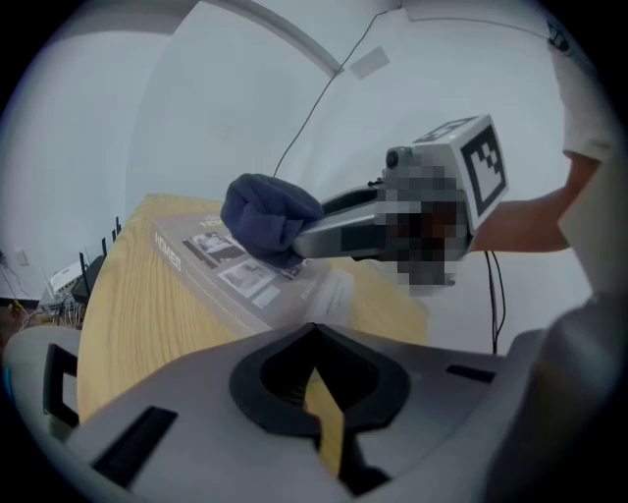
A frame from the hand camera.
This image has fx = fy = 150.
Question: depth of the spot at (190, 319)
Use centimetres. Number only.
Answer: 11

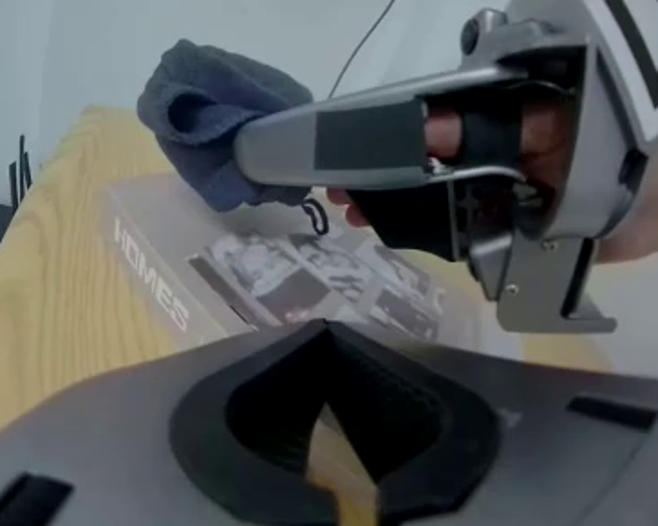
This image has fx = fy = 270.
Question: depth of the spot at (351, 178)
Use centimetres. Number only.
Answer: 10

